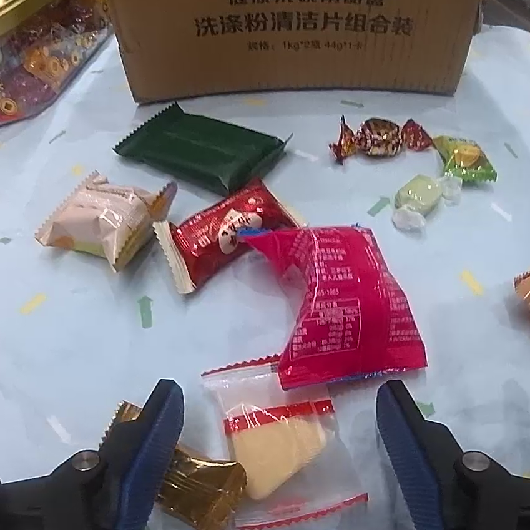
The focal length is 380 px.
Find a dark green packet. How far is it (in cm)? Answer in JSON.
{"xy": [219, 155], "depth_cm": 18.9}
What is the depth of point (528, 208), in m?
0.181
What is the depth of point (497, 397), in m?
0.130
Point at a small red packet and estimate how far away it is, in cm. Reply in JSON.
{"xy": [354, 327], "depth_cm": 12.5}
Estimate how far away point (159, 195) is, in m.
0.161
